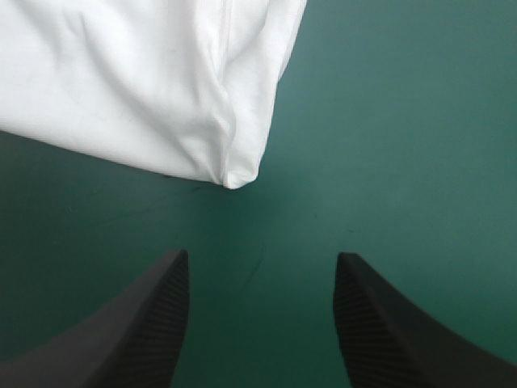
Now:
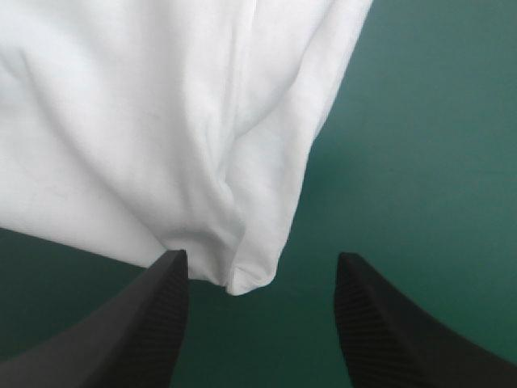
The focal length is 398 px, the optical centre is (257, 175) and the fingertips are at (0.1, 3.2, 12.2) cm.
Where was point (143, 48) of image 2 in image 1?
[163, 11]
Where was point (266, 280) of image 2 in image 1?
[251, 177]
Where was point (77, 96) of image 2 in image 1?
[118, 44]
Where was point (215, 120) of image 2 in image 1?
[214, 42]
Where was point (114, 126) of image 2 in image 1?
[143, 62]
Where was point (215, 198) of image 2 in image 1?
[217, 94]
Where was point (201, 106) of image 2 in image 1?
[206, 31]
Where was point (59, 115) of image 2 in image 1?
[104, 57]
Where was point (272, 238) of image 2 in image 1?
[254, 146]
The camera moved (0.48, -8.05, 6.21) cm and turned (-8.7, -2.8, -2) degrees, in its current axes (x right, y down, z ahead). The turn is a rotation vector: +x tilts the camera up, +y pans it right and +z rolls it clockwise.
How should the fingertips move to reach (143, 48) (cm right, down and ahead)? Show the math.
Same point in image 1: (163, 11)
Lens distortion: small
With the camera's turn undone = (163, 11) rotated by (8.7, 2.8, 2) degrees = (184, -66)
Disparity in y = -66 - 48 = -114 px
Pixels from centre = -66 - 175 = -241 px
Depth = (focal length * move down - pixels from centre * move ahead) / disparity = (398 * (-8.05) - (-241) * 6.21) / (-114) = (-3203.9 - (-1496.61)) / (-114) = -1707.29 / (-114) = 15.0 cm
Right of the camera = (x - centre x) * depth / focal length = (143 - 257) * 15.0 / 398 = -4.3 cm
Down from the camera = (y - centre y) * depth / focal length = (48 - 175) * 15.0 / 398 = -4.8 cm
Offset = (right, down, depth) - fingertips = (-4.3, -4.8, 15.0) - (0.1, 3.2, 12.2) = (-4.4, -8.0, 2.8) cm
Between the fingers? no
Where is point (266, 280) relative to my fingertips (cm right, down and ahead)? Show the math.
Same point in image 1: (251, 177)
Lens distortion: small
With the camera's turn undone = (251, 177) rotated by (8.7, 2.8, 2) degrees = (272, 116)
Disparity in y = 116 - 280 = -164 px
Pixels from centre = 116 - 175 = -59 px
Depth = (focal length * move down - pixels from centre * move ahead) / disparity = (398 * (-8.05) - (-59) * 6.21) / (-164) = (-3203.9 - (-366.39)) / (-164) = -2837.51 / (-164) = 17.3 cm
Right of the camera = (x - centre x) * depth / focal length = (266 - 257) * 17.3 / 398 = 0.4 cm
Down from the camera = (y - centre y) * depth / focal length = (280 - 175) * 17.3 / 398 = 4.6 cm
Offset = (right, down, depth) - fingertips = (0.4, 4.6, 17.3) - (0.1, 3.2, 12.2) = (0.3, 1.4, 5.1) cm
Between the fingers? no
